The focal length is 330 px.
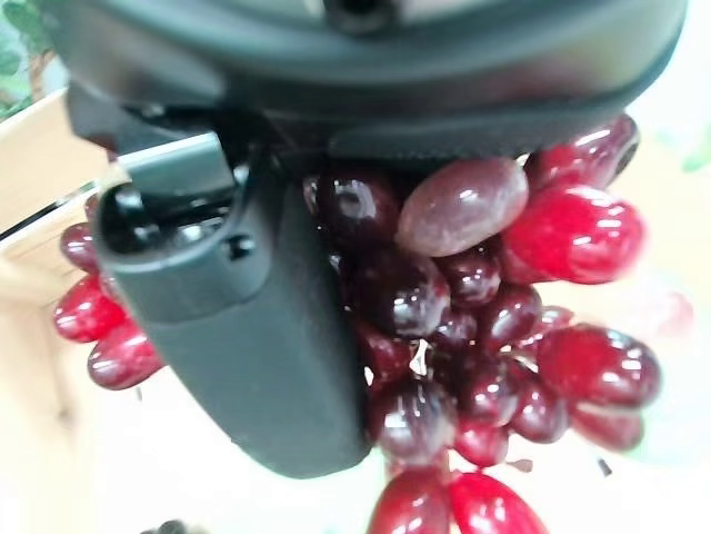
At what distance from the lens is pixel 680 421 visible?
0.173m

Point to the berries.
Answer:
(489, 289)

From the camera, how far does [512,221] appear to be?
8.5 cm

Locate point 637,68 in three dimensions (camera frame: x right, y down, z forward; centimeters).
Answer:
(3.8, -2.8, 4.4)

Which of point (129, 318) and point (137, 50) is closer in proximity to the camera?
point (137, 50)

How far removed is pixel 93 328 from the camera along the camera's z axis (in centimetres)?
9.7

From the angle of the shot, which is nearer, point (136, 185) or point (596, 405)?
point (136, 185)

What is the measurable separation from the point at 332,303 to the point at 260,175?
0.101 ft

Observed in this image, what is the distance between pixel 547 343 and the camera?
94 millimetres

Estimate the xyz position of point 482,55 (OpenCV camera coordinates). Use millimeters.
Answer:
(15, -25, 38)

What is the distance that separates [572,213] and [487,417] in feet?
0.184

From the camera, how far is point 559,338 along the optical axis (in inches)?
3.59

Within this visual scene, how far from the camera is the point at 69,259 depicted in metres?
0.101

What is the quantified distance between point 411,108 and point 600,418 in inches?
3.65

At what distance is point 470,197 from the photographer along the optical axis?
2.71 inches

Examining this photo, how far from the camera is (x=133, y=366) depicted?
94mm

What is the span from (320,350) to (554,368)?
0.067 meters

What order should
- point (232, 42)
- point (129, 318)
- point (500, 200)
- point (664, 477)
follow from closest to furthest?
point (232, 42) → point (500, 200) → point (129, 318) → point (664, 477)
